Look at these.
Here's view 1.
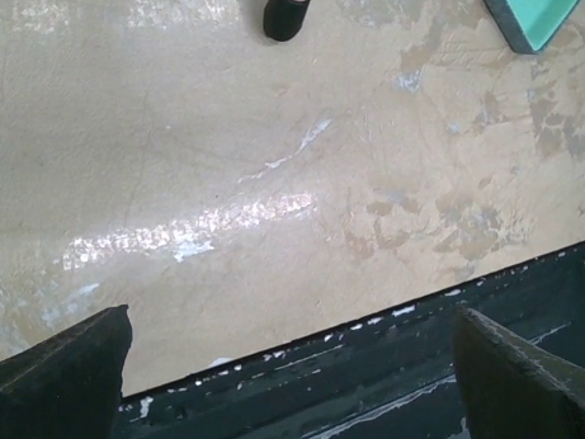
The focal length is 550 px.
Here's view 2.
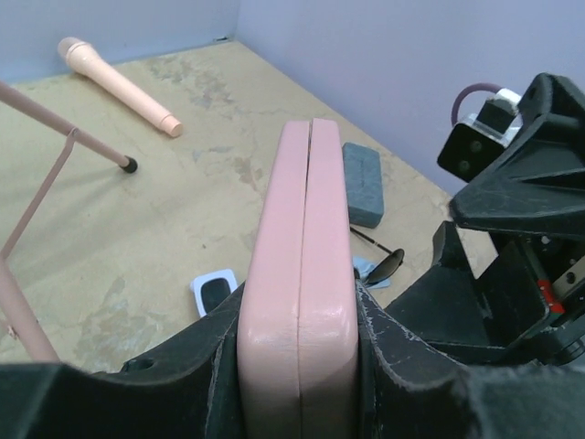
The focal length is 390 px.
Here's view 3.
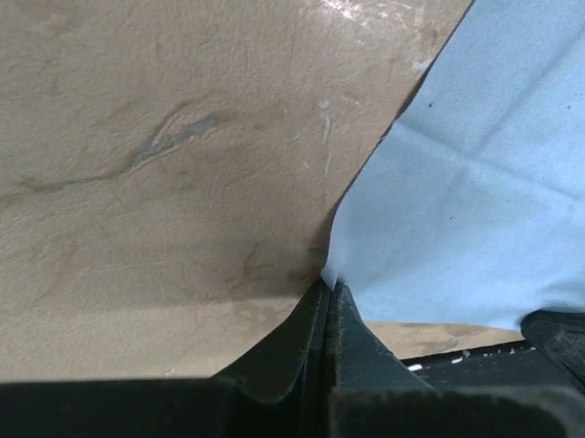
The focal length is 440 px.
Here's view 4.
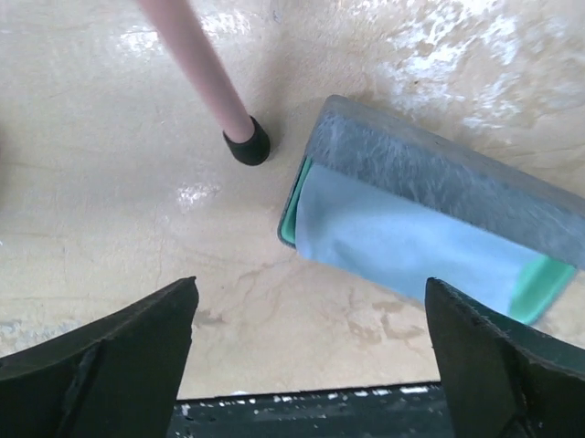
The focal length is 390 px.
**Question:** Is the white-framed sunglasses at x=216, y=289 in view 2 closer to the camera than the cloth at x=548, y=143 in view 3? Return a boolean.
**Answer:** False

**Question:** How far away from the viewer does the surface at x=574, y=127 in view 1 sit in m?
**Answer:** 0.403 metres

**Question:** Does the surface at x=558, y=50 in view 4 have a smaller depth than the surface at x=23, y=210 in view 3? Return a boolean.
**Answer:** False

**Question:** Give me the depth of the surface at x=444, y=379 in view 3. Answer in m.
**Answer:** 0.216 metres

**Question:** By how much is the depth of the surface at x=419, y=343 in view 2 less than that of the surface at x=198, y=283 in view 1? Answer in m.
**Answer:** 0.201 metres

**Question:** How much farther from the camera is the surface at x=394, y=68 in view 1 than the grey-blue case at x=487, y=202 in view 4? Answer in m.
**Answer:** 0.194 metres

